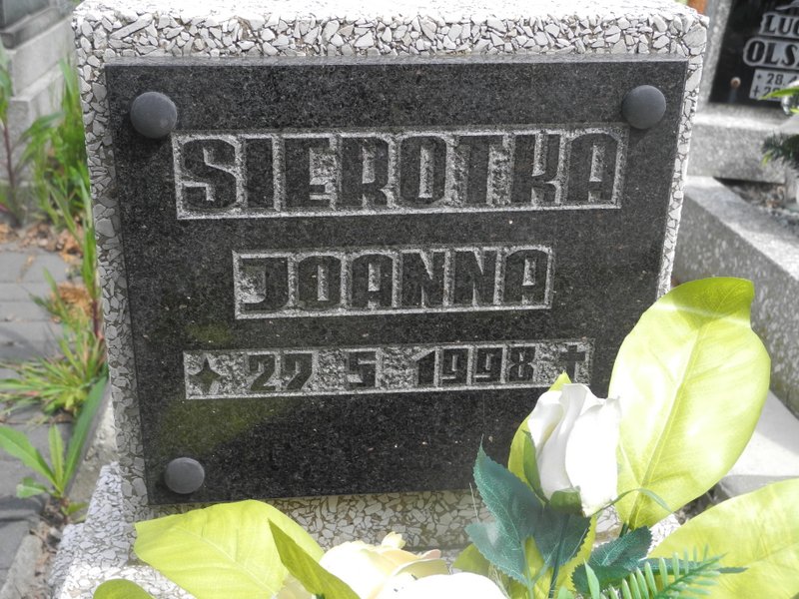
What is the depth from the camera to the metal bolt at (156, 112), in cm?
70.1
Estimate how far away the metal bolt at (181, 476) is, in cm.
81.9
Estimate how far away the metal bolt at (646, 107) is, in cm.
73.1
